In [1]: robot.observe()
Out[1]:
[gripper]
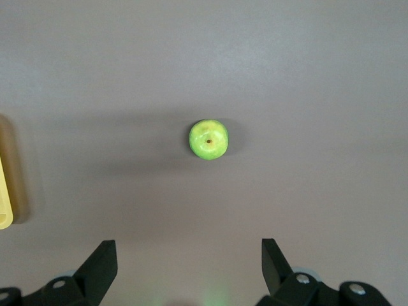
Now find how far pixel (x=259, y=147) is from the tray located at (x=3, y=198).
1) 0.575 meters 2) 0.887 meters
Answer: 1)
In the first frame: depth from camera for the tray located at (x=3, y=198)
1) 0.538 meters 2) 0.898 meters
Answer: 1)
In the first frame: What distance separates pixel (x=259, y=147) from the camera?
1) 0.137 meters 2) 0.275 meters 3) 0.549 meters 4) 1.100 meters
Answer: 3)
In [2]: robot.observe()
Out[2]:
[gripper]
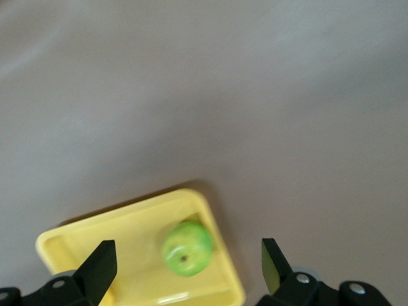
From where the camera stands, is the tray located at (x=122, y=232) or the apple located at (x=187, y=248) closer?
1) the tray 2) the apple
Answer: 2)
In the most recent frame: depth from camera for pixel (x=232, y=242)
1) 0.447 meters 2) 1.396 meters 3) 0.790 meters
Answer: 1)
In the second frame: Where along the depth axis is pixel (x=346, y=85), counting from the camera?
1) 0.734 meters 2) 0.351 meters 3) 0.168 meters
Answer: 2)
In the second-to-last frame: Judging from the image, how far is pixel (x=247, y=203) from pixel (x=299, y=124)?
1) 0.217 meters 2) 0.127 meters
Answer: 1)
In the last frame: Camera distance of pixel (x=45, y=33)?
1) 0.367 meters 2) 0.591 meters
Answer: 1)
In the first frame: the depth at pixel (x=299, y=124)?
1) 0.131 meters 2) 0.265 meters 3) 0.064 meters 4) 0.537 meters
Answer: 4)
